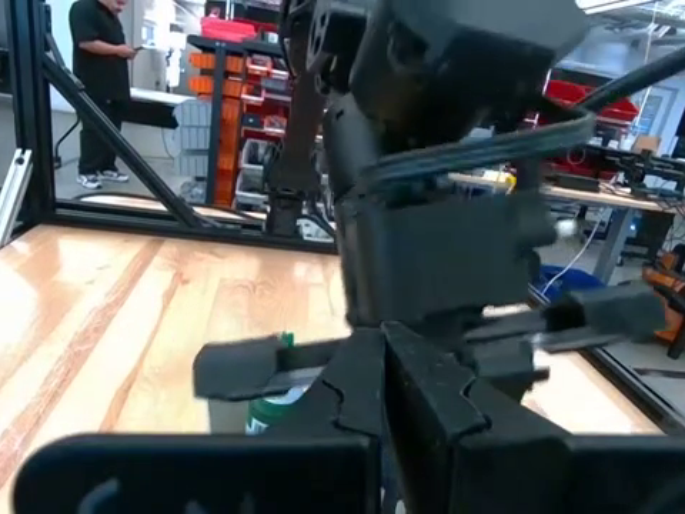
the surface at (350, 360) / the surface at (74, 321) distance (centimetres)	45.7
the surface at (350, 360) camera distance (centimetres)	8.2
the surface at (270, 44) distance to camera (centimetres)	216.6
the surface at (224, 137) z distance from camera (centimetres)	249.9
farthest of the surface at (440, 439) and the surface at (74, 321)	surface at (74, 321)
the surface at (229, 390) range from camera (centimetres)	17.6
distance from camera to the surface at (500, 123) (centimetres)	16.7
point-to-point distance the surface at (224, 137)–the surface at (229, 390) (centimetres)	249.8
